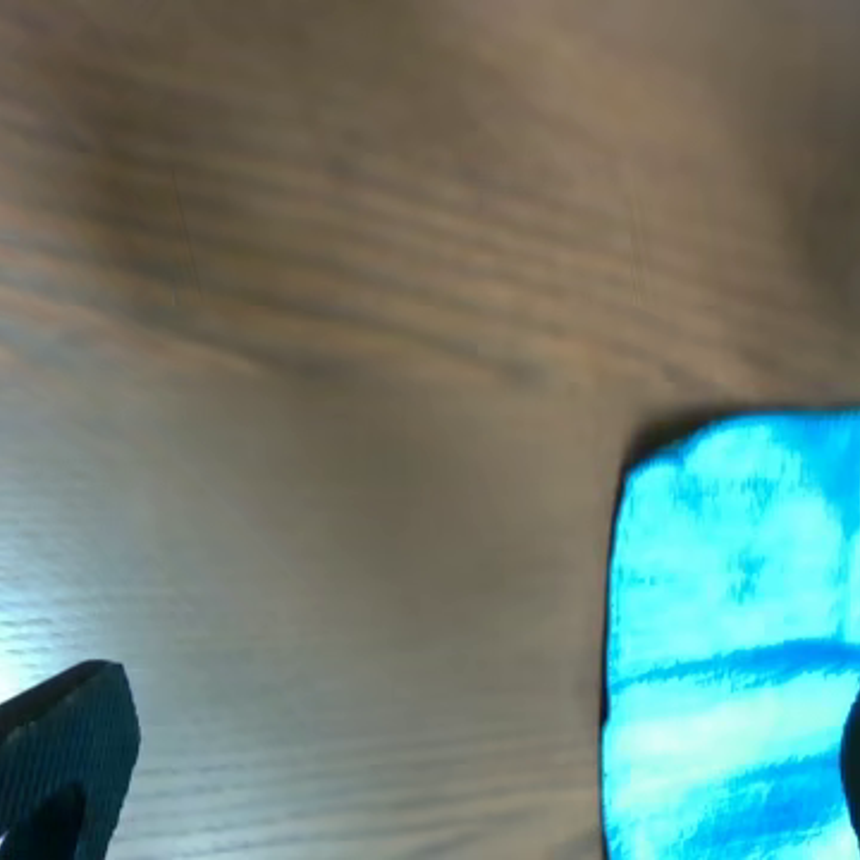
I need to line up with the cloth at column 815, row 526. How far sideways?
Right: 16.5 cm.

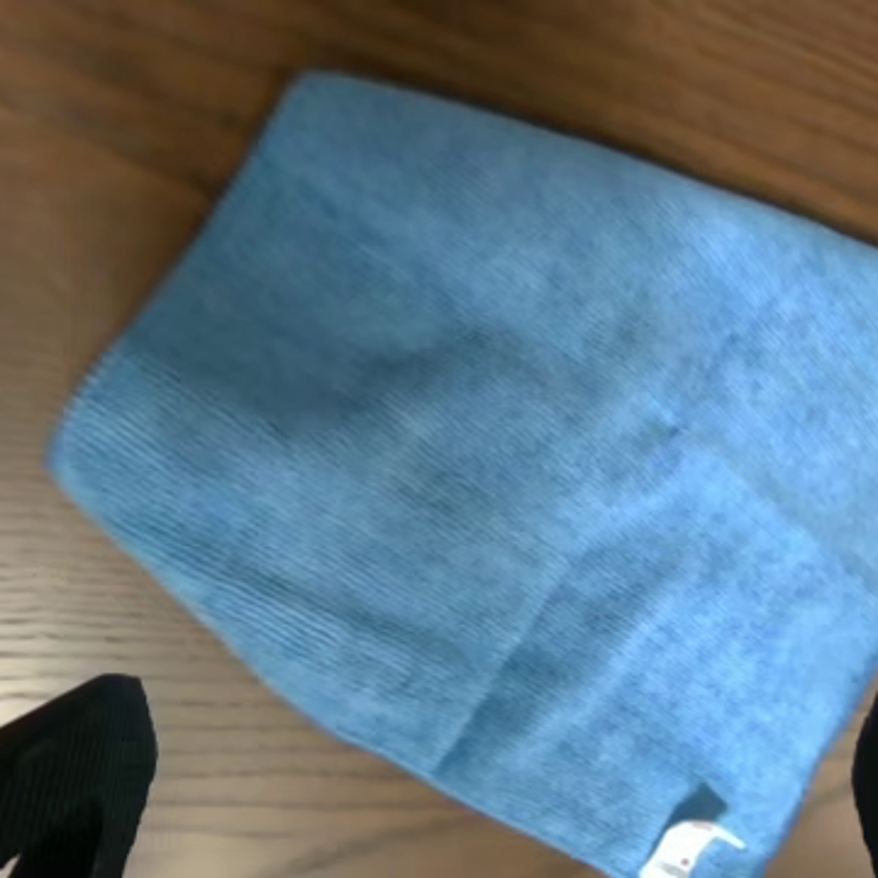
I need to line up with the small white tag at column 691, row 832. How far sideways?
Right: 7.2 cm.

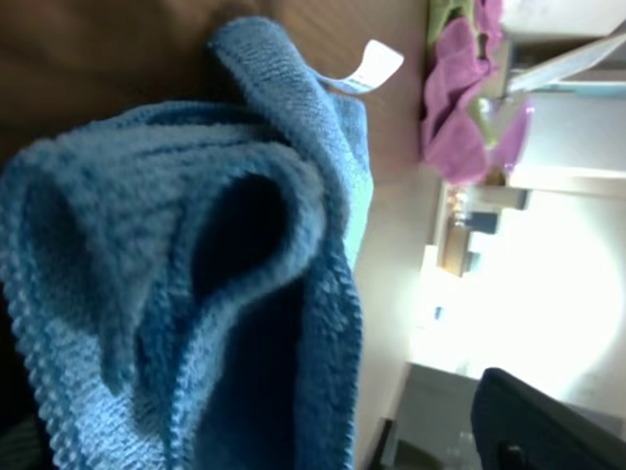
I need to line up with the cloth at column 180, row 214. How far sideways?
Left: 1.5 cm.

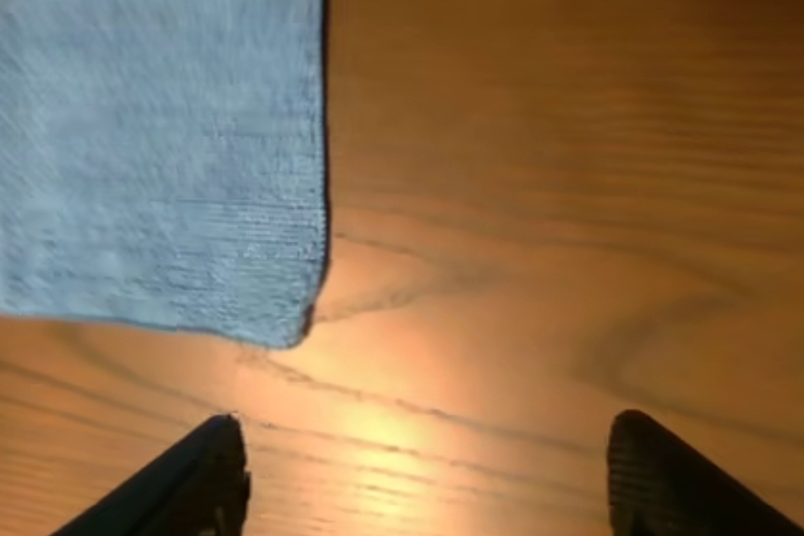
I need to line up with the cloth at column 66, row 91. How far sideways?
Left: 15.3 cm.

